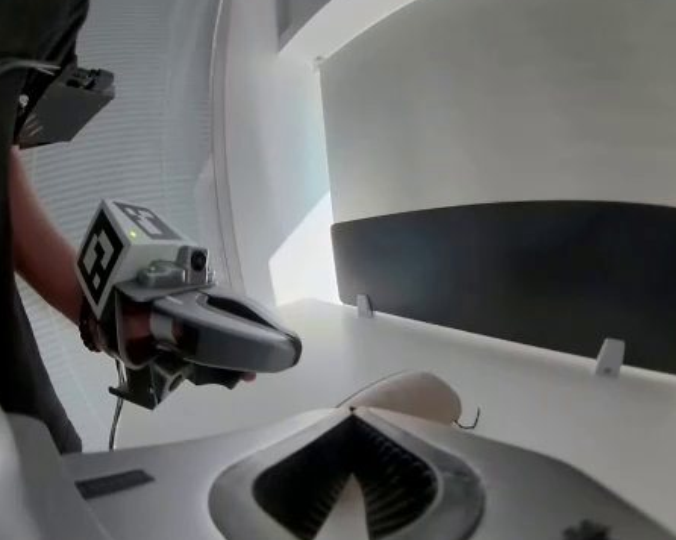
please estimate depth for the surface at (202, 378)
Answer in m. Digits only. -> 0.174
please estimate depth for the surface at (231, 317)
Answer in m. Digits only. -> 0.153
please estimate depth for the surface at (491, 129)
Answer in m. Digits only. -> 0.439
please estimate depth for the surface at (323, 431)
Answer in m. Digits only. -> 0.081
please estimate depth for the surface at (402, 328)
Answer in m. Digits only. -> 0.496
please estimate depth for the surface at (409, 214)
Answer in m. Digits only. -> 0.442
